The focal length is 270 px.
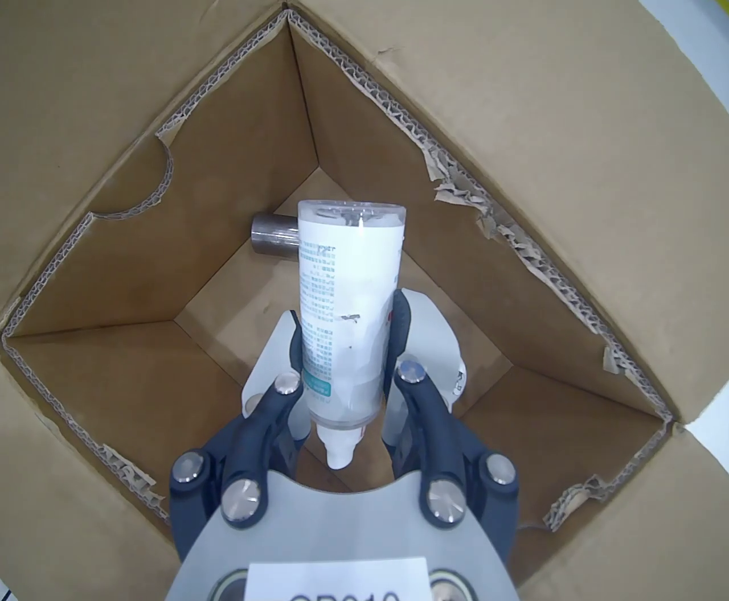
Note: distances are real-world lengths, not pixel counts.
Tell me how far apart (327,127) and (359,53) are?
7.4cm

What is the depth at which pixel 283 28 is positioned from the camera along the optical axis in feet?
0.41

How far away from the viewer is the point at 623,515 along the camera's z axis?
12.9 cm

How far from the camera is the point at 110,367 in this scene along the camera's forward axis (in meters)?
0.18

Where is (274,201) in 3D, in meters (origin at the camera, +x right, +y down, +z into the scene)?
(-0.082, -0.097, 0.261)

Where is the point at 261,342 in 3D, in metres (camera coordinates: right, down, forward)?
(-0.099, 0.041, 0.279)

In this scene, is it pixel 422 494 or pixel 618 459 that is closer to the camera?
pixel 422 494

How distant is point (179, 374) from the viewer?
8.93 inches

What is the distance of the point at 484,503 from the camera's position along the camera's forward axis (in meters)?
0.06

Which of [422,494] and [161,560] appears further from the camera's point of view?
[161,560]

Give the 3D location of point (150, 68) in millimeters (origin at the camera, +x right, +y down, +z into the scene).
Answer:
(-88, -100, 105)

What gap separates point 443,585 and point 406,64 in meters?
0.17

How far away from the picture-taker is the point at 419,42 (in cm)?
11.8

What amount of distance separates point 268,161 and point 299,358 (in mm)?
171

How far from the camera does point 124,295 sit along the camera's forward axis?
191mm

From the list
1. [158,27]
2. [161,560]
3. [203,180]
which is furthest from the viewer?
[203,180]

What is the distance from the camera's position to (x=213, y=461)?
7.2cm

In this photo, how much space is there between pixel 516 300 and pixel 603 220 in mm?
67

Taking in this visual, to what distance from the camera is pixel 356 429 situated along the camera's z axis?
11.6 centimetres

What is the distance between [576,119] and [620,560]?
221 mm

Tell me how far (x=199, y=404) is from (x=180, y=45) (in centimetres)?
22.8

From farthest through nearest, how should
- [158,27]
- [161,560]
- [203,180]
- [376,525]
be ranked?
[203,180], [161,560], [158,27], [376,525]

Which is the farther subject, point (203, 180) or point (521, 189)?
point (203, 180)
